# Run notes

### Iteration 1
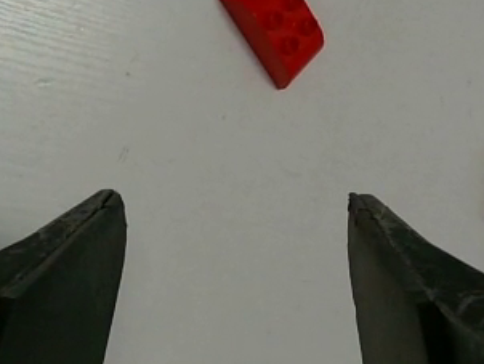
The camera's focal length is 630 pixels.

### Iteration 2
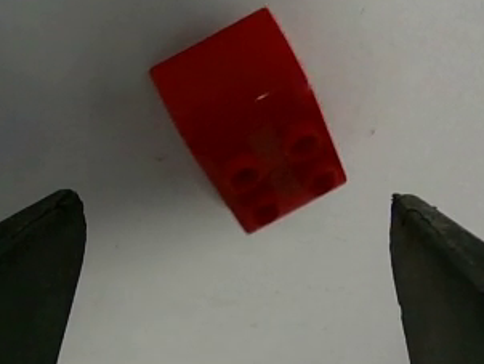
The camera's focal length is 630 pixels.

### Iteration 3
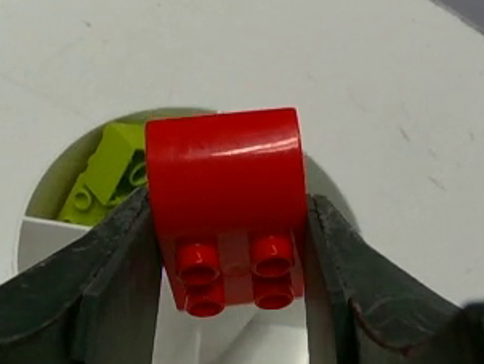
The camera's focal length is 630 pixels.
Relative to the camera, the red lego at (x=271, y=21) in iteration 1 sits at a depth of 305 mm.
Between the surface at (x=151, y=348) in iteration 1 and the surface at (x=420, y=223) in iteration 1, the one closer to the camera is the surface at (x=151, y=348) in iteration 1.
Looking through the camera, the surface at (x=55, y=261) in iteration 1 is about 102 mm away.
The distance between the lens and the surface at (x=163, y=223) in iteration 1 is 311 mm.
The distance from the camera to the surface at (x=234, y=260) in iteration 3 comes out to 138 mm.
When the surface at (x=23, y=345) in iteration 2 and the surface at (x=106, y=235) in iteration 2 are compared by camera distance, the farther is the surface at (x=106, y=235) in iteration 2.
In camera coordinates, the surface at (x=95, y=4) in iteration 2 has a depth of 130 mm.
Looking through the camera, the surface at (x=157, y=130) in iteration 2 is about 161 mm away.
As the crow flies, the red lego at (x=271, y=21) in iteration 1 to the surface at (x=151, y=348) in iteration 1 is 171 mm.
